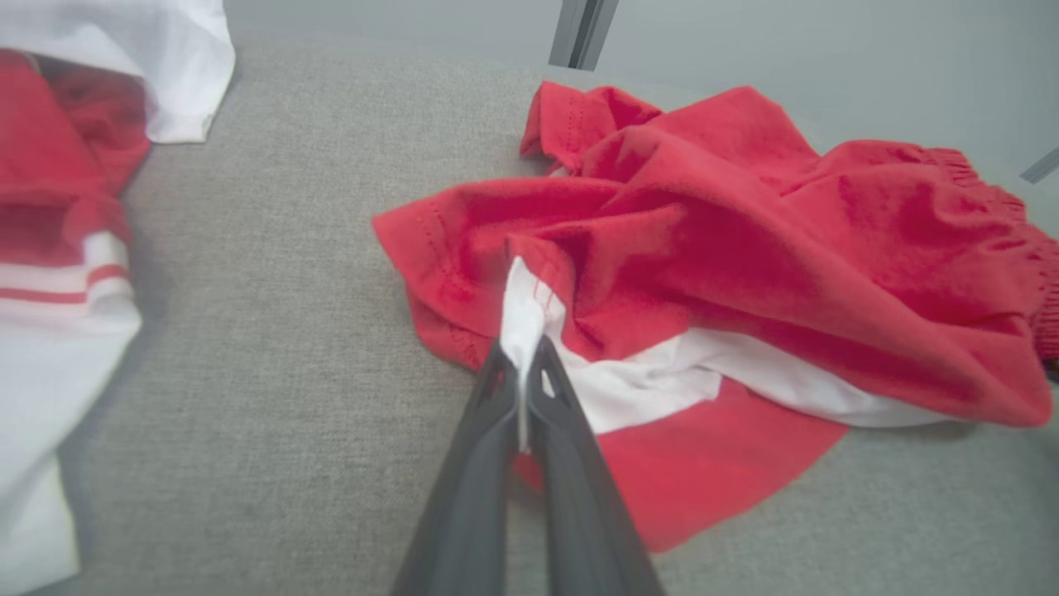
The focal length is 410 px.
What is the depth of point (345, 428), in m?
0.116
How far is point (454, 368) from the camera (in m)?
0.134
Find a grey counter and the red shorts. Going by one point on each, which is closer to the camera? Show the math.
Grey counter: at (290, 290), depth ≈ 13.5 cm
Red shorts: at (744, 249), depth ≈ 11.2 cm
Depths: 11.2 < 13.5
Closer to the camera: red shorts
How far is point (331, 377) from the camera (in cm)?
12.3
